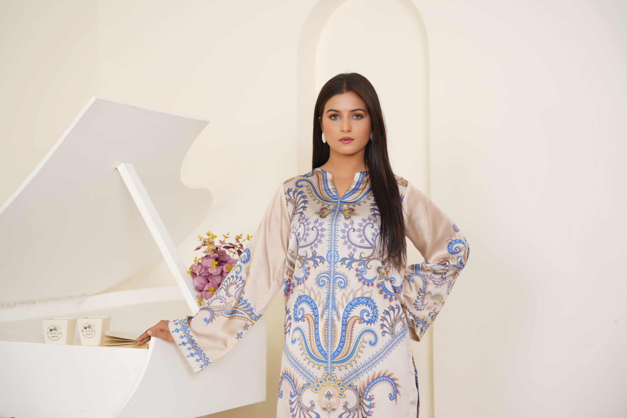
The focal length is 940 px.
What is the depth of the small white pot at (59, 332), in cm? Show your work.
Endpoints: (43, 329), (75, 329)
True size ≈ 8.5 cm
Size in the image = 75 - 43 = 32 px
Distance = focal length * true size / size in the image = 940 * 8.5 / 32 = 249.7 cm
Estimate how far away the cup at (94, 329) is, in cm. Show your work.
Endpoints: (77, 325), (110, 325)
True size ≈ 8.7 cm
Size in the image = 110 - 77 = 33 px
Distance = focal length * true size / size in the image = 940 * 8.7 / 33 = 247.8 cm
